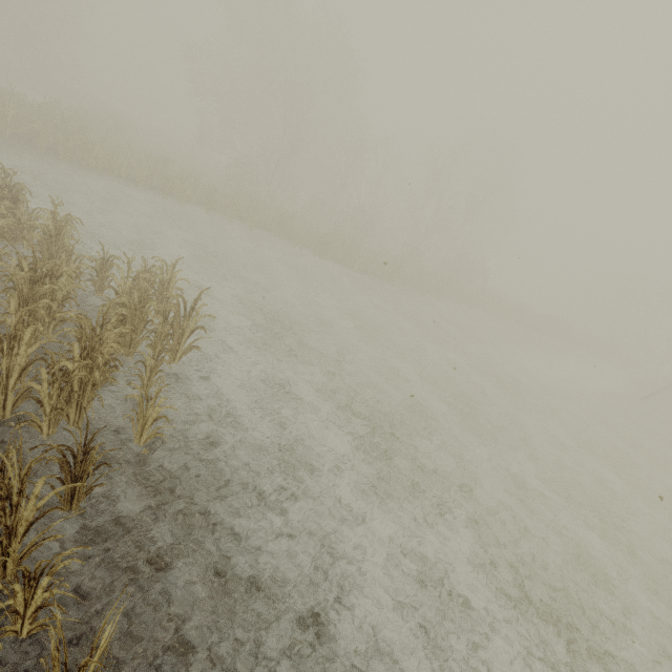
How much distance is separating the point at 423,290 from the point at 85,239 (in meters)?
21.3

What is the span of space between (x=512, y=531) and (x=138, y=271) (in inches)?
419

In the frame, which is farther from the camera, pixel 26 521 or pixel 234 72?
pixel 234 72

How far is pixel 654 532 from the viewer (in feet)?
35.1

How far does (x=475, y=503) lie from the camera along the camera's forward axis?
809 cm

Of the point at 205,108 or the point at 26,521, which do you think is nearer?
the point at 26,521

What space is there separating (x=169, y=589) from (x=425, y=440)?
7.06 m

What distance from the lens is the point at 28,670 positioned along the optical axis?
3104 mm

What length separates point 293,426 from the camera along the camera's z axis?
752cm

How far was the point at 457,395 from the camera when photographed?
13188 millimetres

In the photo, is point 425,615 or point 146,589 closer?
point 146,589

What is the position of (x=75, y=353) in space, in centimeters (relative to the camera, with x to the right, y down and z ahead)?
(-349, 23, 450)

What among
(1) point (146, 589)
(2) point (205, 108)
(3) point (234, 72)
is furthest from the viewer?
(2) point (205, 108)

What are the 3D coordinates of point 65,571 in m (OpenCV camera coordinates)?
(-3.05, 2.66, 3.79)

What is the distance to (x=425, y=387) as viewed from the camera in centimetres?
1250

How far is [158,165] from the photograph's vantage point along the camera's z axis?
19781mm

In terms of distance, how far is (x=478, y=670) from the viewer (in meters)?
4.88

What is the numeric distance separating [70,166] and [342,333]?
16.3 m

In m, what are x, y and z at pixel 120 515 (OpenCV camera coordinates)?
(-2.90, 2.41, 4.52)

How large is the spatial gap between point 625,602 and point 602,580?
19.5 inches

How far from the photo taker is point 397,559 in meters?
5.84

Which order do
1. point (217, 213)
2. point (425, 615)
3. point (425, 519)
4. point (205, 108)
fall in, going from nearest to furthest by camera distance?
point (425, 615), point (425, 519), point (217, 213), point (205, 108)
